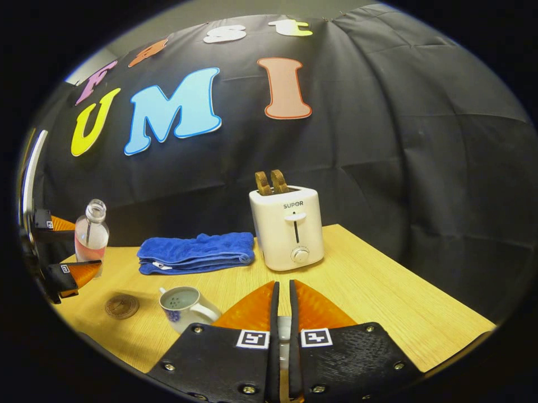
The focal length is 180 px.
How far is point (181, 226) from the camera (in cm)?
49.3
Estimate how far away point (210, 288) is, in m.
0.28
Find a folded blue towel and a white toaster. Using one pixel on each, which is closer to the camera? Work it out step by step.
Folded blue towel: at (197, 252), depth ≈ 38.0 cm
White toaster: at (287, 226), depth ≈ 30.8 cm
Comparison: 30.8 < 38.0
Closer to the camera: white toaster
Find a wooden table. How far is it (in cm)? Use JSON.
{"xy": [382, 296], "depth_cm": 19.9}
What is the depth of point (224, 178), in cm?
49.6
